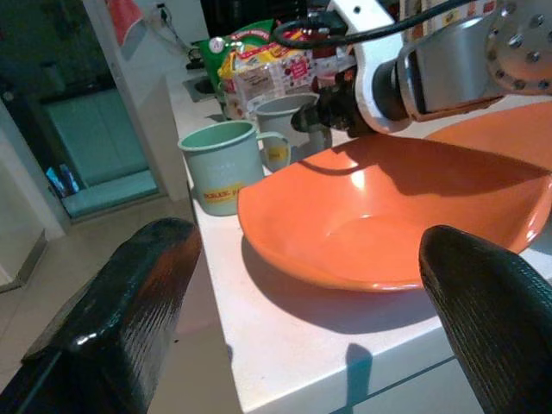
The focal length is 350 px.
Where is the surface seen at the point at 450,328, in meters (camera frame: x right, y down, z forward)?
(0.041, 0.029, 0.083)

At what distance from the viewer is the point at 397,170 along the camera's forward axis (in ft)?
0.985

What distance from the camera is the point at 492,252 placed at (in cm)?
7.5

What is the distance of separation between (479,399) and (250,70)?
51.6 centimetres

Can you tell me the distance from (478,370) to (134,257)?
0.246ft

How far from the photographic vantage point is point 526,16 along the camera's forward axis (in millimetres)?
174

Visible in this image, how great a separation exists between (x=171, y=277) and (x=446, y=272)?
0.215 feet

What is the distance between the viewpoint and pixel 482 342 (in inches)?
2.78

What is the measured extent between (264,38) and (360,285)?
1.790 ft

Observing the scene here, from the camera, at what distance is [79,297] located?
0.063 meters

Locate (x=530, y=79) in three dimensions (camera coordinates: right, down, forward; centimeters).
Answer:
(13.4, -6.9, 18.5)

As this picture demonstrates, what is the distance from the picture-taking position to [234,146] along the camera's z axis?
337 mm

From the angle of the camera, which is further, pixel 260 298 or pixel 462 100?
pixel 260 298

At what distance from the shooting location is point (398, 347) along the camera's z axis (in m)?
0.201

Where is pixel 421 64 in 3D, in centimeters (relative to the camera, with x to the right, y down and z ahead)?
(9.3, -9.5, 22.8)

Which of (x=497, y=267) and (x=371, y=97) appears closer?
(x=497, y=267)

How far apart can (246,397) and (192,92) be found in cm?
96.5

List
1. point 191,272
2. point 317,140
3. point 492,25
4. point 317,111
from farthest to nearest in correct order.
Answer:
point 317,140
point 317,111
point 492,25
point 191,272

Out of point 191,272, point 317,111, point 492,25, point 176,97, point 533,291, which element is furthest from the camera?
point 176,97

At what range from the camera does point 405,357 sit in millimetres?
208

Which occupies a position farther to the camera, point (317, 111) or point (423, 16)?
point (317, 111)

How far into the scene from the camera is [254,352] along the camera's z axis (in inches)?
8.58

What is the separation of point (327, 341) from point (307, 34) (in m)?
0.226
